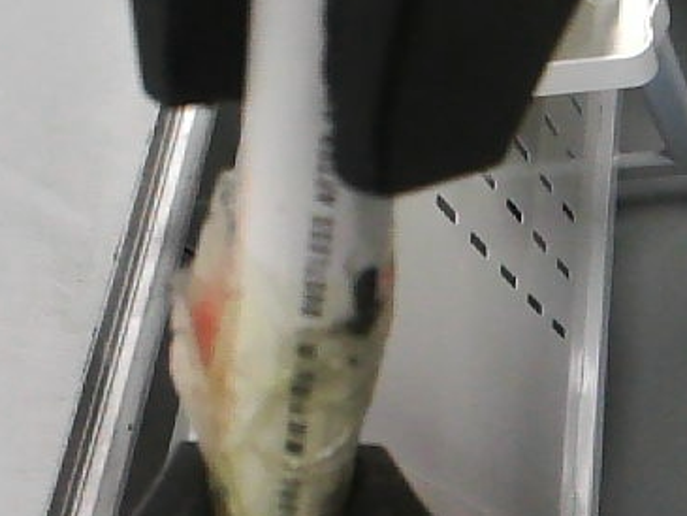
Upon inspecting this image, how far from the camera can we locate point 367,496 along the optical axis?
9.8 cm

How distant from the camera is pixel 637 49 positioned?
1.525 ft

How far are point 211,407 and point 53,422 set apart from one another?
12.8 cm

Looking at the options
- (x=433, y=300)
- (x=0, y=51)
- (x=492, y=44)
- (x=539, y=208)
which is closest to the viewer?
(x=492, y=44)

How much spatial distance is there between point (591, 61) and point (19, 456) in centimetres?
36.3

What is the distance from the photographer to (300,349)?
8.5cm

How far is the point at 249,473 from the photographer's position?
9.2 cm

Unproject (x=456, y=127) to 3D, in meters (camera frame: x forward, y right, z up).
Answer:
(0.075, 0.009, 0.011)

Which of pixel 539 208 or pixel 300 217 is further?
pixel 539 208

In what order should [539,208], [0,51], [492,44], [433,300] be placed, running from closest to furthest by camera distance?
[492,44], [0,51], [433,300], [539,208]

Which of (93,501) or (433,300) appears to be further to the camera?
(433,300)

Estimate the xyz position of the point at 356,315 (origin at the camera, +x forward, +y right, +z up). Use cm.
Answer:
(8.5, 0.1, -0.5)

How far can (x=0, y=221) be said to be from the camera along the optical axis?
0.196 meters

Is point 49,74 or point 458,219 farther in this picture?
point 458,219

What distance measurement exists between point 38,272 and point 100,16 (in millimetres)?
66

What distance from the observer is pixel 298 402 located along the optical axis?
0.289 ft

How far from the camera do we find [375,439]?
348 mm

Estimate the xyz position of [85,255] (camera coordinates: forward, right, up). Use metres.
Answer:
(0.218, -0.061, 0.001)

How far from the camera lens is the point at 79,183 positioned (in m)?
0.216

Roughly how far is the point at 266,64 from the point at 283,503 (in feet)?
0.147

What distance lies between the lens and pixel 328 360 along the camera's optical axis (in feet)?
0.284

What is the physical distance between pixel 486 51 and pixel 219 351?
1.51 inches
